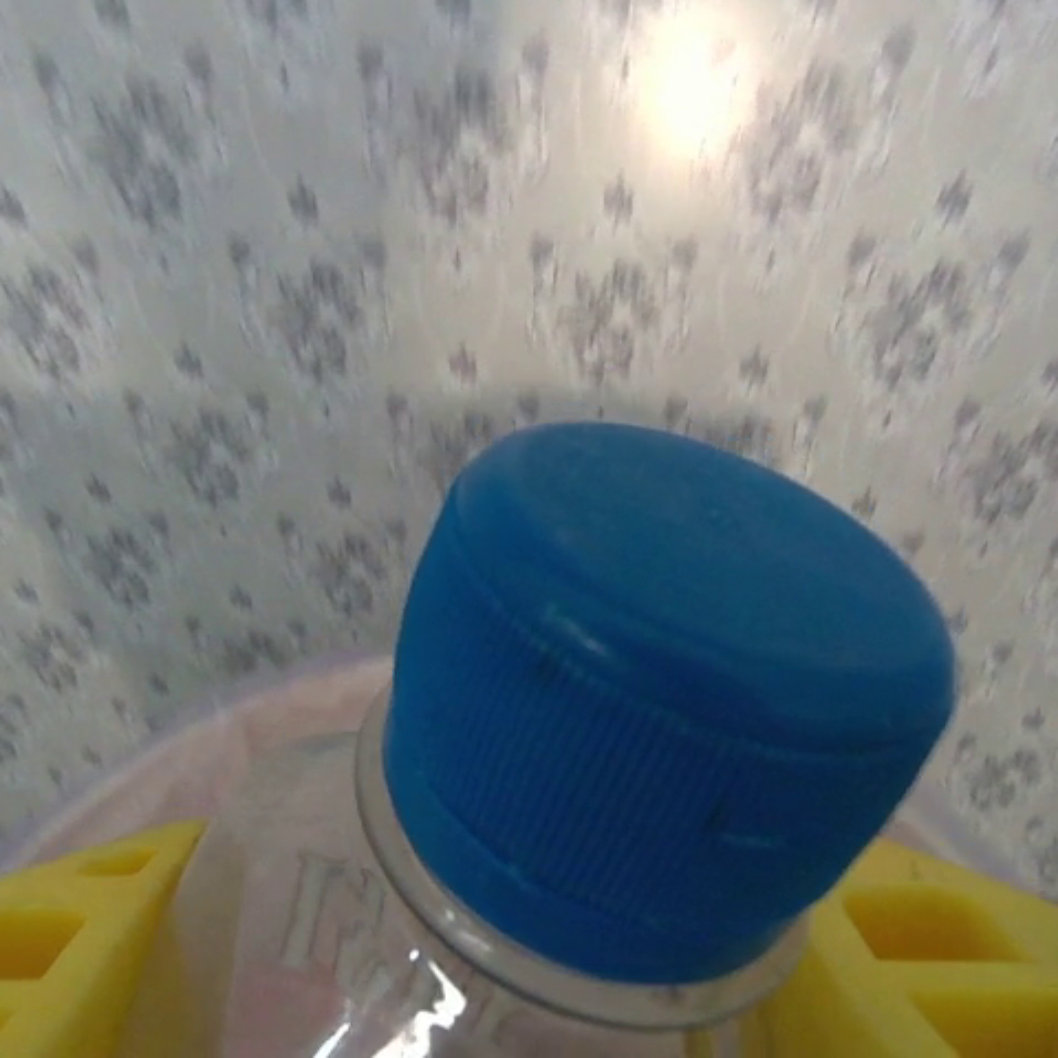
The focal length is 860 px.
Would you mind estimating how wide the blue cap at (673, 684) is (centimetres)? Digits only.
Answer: 3.3
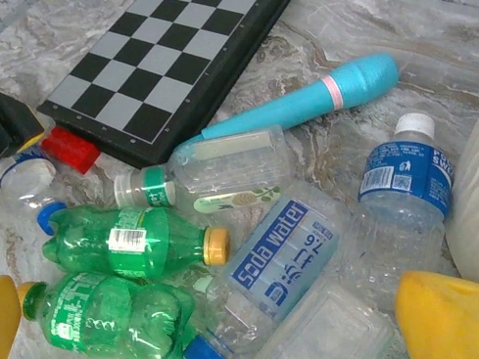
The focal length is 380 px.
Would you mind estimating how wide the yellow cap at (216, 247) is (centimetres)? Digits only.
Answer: 2.1
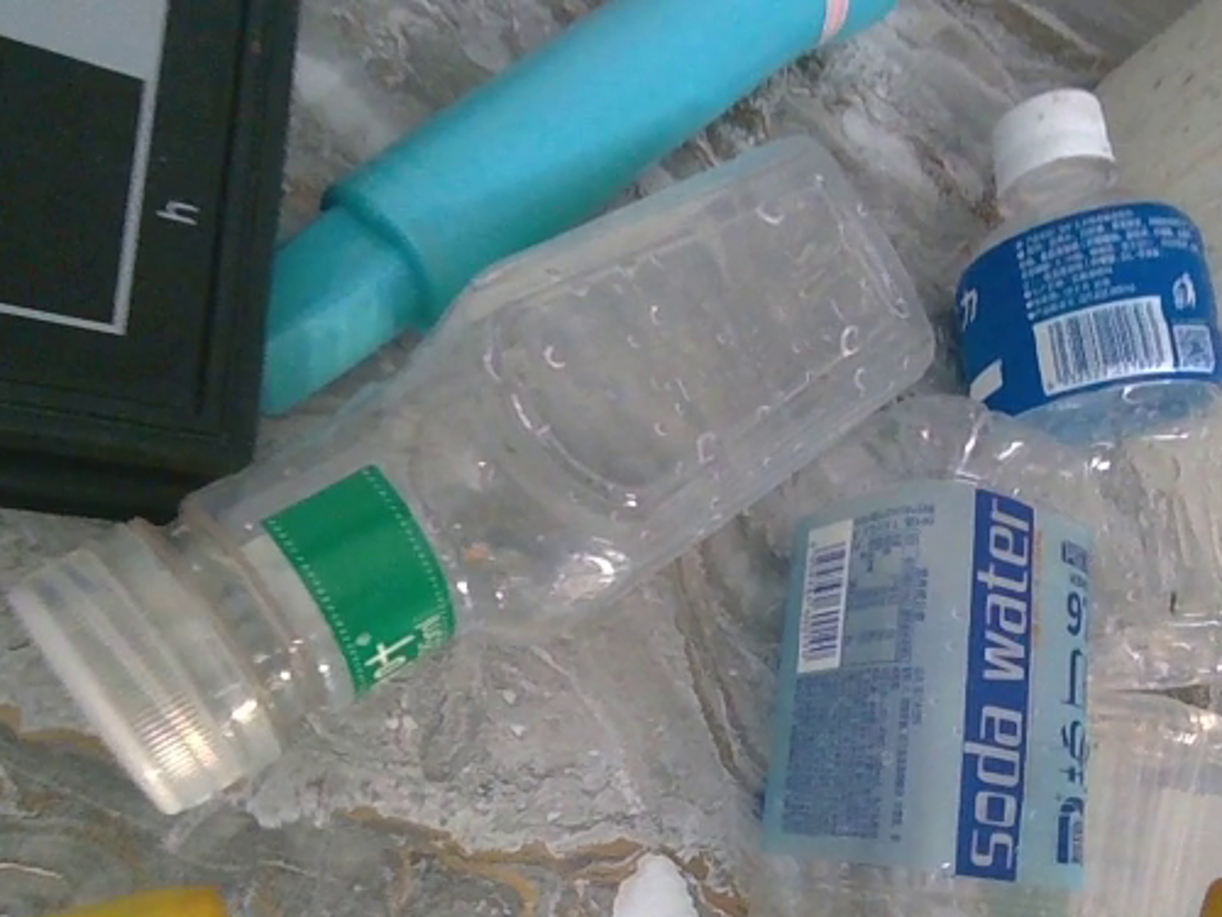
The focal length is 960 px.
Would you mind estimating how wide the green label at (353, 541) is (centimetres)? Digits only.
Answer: 1.8
